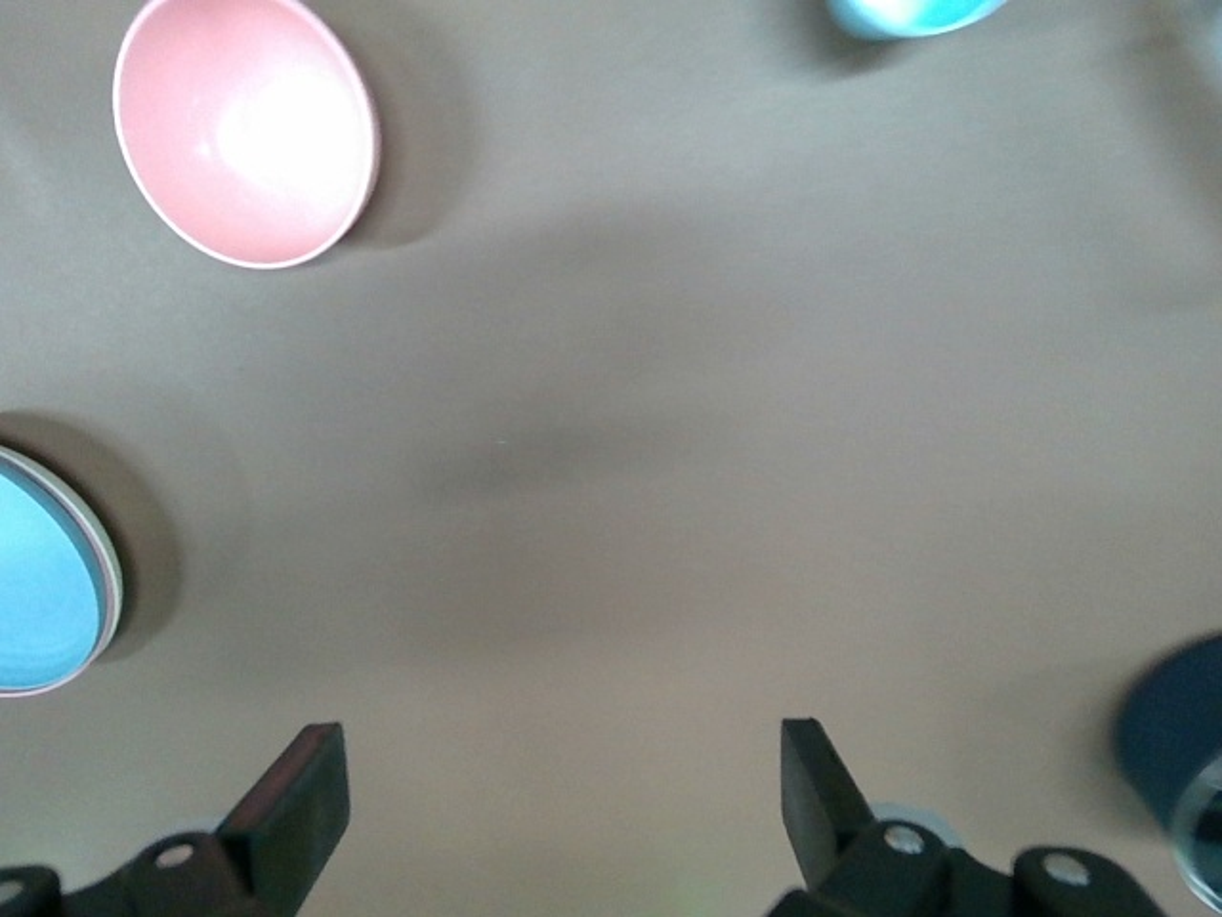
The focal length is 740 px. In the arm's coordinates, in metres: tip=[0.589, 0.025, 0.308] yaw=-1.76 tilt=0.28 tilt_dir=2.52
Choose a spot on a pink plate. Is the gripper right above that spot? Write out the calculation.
Pink plate: at (243, 109)
Where the gripper would land: (654, 371)
Error right in the picture ≈ -0.234 m
Error up in the picture ≈ 0.153 m
Picture right, in the arm's axes = (cos(yaw), sin(yaw)) = (cos(-1.76), sin(-1.76)) = (-0.188, -0.982)
Picture up, in the arm's axes = (-sin(yaw), cos(yaw)) = (0.982, -0.188)
Move = error right · picture right + error up · picture up = -0.234 · (-0.188, -0.982) + 0.153 · (0.982, -0.188) = (0.194, 0.201) m
Goal = tip + move = (0.589, 0.025) + (0.194, 0.201) = (0.783, 0.226) m
Length of the move = √(0.194² + 0.201²) = 0.279 m
Lined up (within 0.02 m)? 0.279 ≥ 0.02, so no
